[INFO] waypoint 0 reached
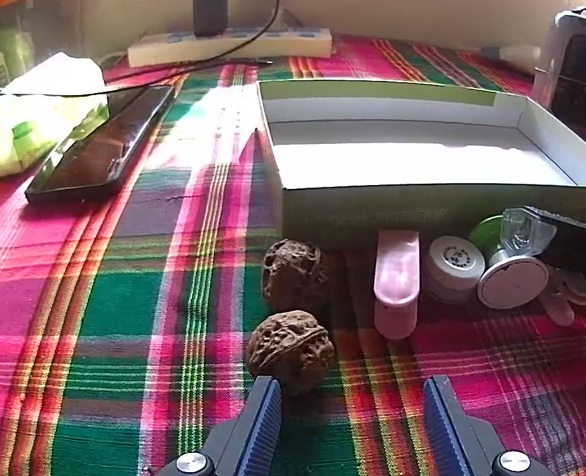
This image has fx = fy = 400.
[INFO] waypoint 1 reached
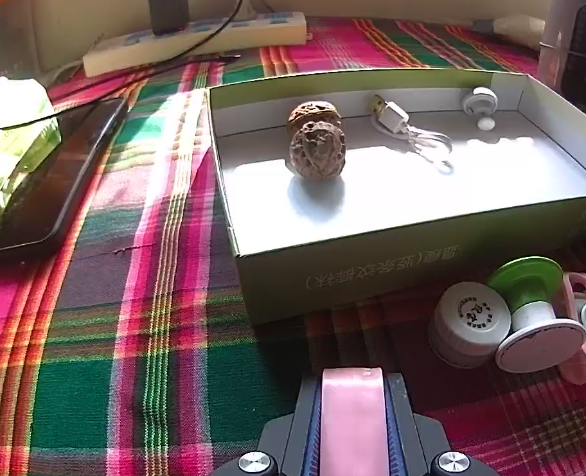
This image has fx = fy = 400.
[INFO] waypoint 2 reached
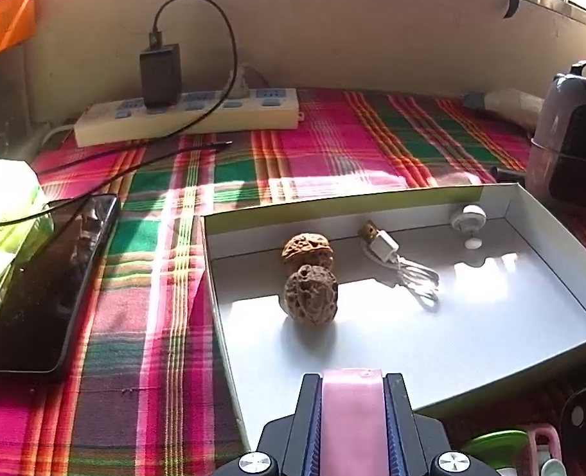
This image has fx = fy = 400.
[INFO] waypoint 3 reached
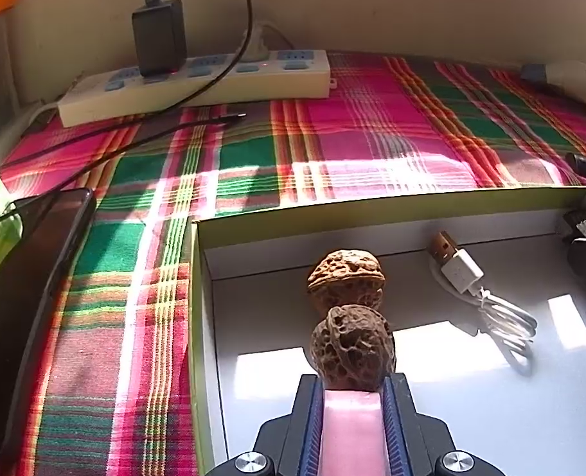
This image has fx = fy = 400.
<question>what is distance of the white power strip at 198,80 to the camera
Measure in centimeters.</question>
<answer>31.8 cm.</answer>
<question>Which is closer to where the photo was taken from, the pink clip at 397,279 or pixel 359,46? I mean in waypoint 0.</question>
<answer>The pink clip at 397,279.</answer>
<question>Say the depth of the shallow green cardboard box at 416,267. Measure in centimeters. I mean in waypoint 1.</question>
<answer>14.4 cm.</answer>
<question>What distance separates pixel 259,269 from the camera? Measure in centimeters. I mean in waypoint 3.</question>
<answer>17.4 cm.</answer>
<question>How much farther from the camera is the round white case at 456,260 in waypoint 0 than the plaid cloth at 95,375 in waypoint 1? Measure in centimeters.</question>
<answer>3.1 cm.</answer>
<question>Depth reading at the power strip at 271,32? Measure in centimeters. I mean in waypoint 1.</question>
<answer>39.0 cm.</answer>
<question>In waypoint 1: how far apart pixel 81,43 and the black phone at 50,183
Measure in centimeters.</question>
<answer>39.6 cm.</answer>
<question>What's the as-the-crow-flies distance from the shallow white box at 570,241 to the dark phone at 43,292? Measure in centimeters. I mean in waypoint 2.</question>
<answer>36.1 cm.</answer>
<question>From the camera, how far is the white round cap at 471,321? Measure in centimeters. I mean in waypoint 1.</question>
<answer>12.1 cm.</answer>
